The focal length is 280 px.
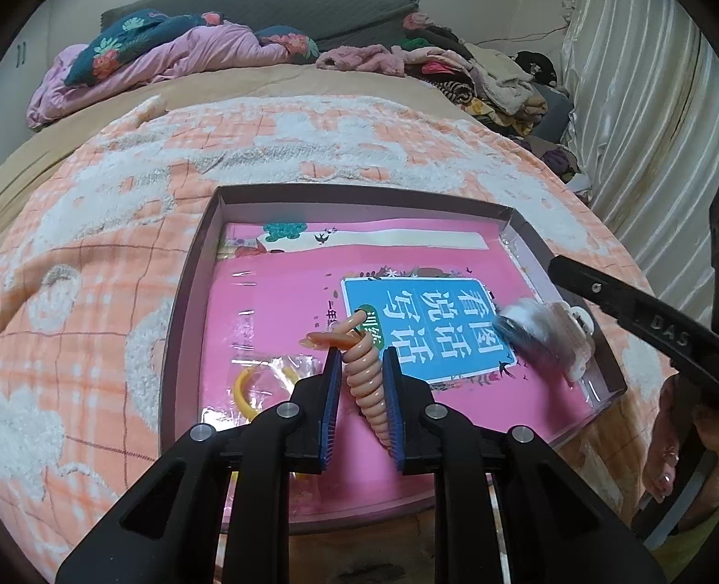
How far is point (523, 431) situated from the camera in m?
0.062

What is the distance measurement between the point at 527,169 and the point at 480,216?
1.241 ft

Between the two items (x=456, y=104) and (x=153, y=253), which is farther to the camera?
(x=456, y=104)

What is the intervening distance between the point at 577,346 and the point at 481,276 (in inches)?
4.30

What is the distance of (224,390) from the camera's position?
5.48 inches

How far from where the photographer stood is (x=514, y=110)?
1.203 metres

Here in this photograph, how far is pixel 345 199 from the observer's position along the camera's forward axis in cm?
23.8

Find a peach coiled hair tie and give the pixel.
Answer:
(365, 380)

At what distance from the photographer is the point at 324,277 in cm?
20.4

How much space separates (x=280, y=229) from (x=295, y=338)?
106mm

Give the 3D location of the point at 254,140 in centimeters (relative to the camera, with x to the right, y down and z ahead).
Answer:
(-15.1, -21.7, 34.5)

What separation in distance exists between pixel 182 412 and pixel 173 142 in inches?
15.67

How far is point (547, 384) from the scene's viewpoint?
179 millimetres

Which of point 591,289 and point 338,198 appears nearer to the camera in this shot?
point 591,289

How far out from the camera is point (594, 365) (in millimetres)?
178

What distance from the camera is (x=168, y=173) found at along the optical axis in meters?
0.255

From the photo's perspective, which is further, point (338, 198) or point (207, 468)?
point (338, 198)

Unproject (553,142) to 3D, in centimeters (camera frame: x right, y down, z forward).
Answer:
(124.1, -95.5, 132.1)
